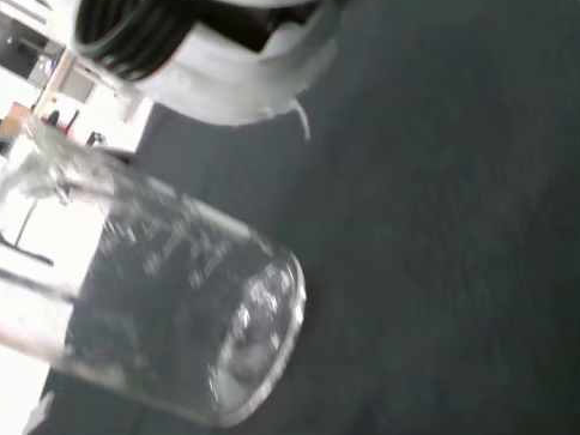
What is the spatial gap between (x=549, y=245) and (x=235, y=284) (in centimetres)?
11.0

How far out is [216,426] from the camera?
0.812 ft

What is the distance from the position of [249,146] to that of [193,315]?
6.17 inches

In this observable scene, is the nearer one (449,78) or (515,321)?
(515,321)

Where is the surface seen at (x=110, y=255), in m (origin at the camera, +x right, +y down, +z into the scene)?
(-0.050, 0.011, 0.210)

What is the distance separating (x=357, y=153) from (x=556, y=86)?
0.294 feet

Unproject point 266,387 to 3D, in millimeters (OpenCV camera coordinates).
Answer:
(-7, 53, 226)

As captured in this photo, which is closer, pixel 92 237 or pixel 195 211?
pixel 92 237

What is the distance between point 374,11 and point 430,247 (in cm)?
14.8

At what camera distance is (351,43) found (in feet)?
1.000

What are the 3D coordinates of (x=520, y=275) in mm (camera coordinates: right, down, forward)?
(48, 12, 150)

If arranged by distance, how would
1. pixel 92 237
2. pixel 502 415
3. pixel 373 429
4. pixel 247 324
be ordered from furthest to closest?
pixel 247 324
pixel 92 237
pixel 373 429
pixel 502 415

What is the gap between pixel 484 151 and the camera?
7.17 inches

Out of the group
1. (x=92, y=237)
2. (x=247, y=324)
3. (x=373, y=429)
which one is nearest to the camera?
(x=373, y=429)

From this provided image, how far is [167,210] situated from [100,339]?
0.139 ft

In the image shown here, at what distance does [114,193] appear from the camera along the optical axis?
0.213 m

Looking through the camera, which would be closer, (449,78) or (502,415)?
(502,415)

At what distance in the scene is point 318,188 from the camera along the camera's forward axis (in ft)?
0.871

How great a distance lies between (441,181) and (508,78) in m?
0.032

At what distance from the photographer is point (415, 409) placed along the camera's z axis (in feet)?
0.526

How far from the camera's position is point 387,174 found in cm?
22.3

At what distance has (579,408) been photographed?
0.403ft

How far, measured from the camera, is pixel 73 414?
422mm
